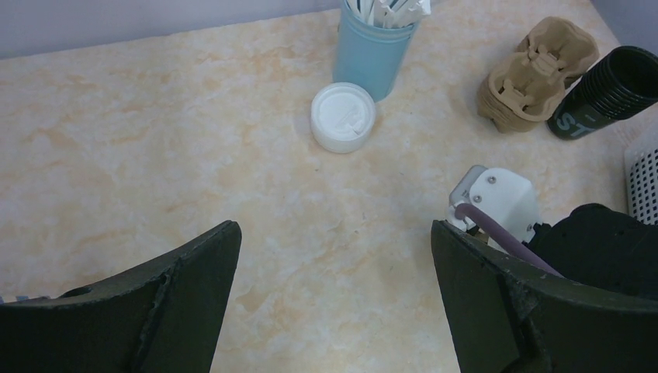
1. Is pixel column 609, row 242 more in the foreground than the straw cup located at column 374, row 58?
Yes.
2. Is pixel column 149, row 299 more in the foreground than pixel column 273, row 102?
Yes.
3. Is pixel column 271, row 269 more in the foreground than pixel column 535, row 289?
No.
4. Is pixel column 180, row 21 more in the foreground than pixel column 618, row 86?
No.
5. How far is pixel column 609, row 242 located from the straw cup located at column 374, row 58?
36.4 cm.
